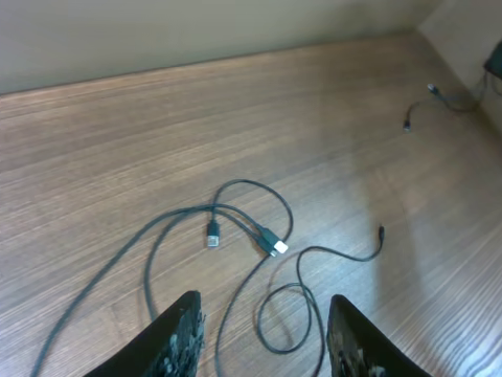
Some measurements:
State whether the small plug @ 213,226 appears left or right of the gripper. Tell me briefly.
Left.
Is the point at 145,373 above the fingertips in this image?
No.
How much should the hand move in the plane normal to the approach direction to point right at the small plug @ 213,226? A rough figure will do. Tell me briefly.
Go 7 cm left and 16 cm down.
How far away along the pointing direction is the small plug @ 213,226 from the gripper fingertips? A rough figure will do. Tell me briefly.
Roughly 30 cm ahead of the tips.
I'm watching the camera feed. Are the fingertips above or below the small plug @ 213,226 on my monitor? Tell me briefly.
In the photo, the fingertips are below the small plug @ 213,226.
